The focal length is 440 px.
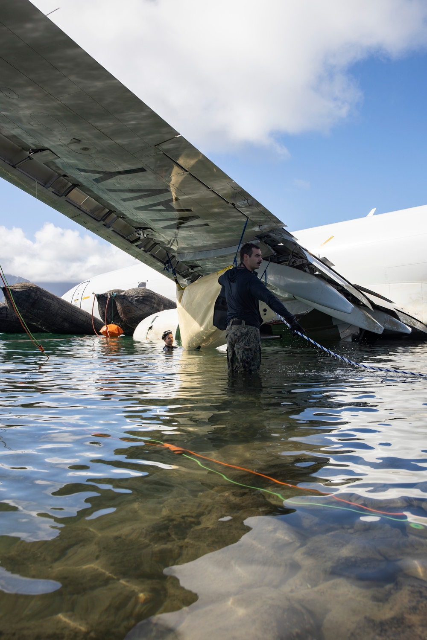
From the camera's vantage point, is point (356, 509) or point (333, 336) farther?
point (333, 336)

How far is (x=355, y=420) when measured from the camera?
155 inches

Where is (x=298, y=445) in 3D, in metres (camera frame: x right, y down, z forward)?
(0.62, 0.92, 3.20)

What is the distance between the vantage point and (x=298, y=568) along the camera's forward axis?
1.62 m

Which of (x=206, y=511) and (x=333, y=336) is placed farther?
(x=333, y=336)

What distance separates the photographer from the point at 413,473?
8.43 ft

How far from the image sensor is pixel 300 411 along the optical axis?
4.40 m

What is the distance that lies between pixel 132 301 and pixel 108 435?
65.8 ft

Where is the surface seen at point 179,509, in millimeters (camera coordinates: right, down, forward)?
(-168, 938, 2160)

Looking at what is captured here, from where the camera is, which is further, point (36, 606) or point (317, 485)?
point (317, 485)

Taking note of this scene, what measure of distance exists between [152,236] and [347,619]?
476 inches

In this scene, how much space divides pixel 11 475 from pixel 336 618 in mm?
2011

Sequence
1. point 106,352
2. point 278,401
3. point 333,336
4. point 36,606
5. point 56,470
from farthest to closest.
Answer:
point 333,336, point 106,352, point 278,401, point 56,470, point 36,606

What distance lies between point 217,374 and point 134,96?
5.09 meters

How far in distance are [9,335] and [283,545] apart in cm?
2265

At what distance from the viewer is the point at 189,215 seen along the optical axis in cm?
1094

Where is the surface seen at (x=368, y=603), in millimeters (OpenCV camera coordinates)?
(500, 917, 1410)

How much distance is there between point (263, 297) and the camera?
6523mm

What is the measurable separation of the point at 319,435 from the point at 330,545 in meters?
1.74

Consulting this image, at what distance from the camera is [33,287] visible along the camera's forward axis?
75.7 feet

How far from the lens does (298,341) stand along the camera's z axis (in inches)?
653

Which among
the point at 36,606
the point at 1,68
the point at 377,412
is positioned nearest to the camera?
the point at 36,606

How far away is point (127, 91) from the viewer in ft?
24.7
